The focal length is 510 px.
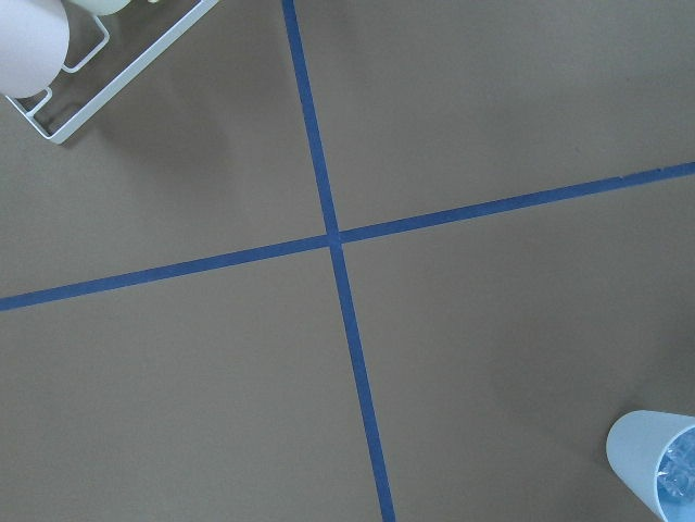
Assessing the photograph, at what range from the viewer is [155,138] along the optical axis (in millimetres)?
407

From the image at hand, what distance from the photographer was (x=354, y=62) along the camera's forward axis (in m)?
0.41

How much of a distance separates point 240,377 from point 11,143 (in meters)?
0.27

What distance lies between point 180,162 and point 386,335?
0.703 ft

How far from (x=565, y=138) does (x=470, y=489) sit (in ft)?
0.94

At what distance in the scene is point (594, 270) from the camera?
1.302 feet

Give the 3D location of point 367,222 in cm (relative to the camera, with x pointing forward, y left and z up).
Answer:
(40.1, -1.5, 3.3)

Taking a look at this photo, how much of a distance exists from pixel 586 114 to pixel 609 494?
29.7 cm

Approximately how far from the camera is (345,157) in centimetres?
40.5

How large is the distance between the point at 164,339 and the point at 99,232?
101 mm

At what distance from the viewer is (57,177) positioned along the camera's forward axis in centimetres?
40.6

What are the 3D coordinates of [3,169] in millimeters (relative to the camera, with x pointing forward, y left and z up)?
(407, 279, 77)

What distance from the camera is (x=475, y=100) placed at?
40.7 cm

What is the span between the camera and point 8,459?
394 millimetres

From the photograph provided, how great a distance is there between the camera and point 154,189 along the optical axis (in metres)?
0.41

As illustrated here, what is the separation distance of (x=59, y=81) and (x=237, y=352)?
263 mm

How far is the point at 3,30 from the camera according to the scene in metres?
0.29

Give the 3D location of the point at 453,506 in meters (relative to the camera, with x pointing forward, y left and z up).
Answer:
(0.387, -0.081, -0.186)
